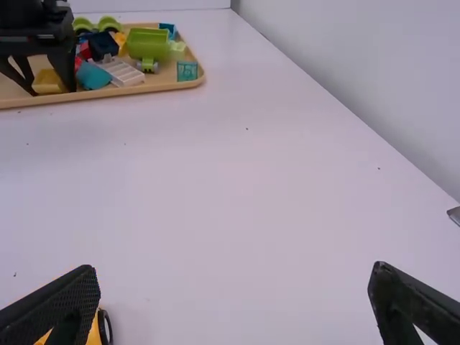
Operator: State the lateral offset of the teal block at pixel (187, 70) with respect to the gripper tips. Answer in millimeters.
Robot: From here, 71 mm to the left.
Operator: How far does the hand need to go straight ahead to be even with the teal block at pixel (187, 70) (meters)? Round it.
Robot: Roughly 0.41 m.
